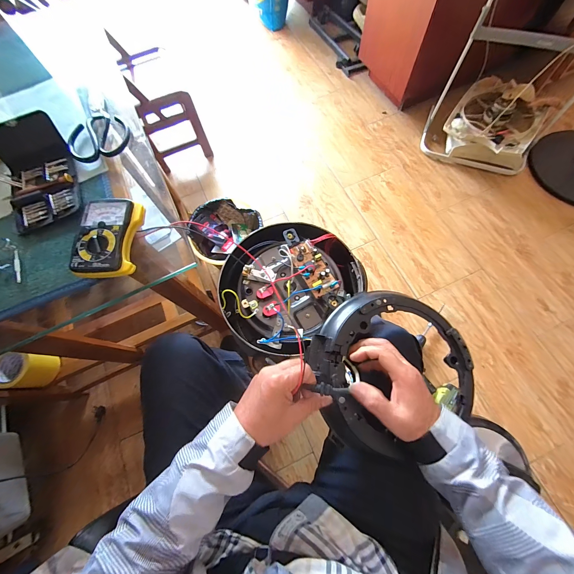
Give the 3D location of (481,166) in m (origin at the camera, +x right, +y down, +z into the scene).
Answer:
(0.906, -0.561, 1.213)

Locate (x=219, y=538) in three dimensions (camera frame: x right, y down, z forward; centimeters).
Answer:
(-9.7, 36.2, 37.6)

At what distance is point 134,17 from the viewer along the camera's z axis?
3.670 feet

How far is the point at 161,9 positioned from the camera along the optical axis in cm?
126.5

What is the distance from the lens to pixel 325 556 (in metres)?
0.337

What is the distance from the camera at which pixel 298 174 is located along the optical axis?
1293mm

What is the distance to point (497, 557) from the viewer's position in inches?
10.89

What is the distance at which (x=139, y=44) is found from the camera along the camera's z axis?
1.141 meters

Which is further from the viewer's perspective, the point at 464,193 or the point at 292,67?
the point at 292,67

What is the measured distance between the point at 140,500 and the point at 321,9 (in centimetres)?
239.1

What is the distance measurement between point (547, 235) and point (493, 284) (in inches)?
14.30

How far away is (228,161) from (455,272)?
1.190 metres

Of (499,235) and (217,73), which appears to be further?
(217,73)

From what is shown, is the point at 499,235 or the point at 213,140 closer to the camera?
the point at 499,235

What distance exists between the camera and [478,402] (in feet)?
2.997

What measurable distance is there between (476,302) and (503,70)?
3.377ft

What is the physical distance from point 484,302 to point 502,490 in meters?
0.921

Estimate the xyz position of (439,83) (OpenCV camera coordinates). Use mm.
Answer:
(755, -1010, 1294)

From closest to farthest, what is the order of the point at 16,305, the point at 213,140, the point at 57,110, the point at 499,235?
the point at 16,305 < the point at 57,110 < the point at 499,235 < the point at 213,140

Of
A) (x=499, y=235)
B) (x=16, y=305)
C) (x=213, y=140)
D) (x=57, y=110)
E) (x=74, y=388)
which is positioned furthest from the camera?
(x=213, y=140)

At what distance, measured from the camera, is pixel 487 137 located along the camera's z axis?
3.468ft

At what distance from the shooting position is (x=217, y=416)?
35.3 cm

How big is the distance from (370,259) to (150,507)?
1031 mm
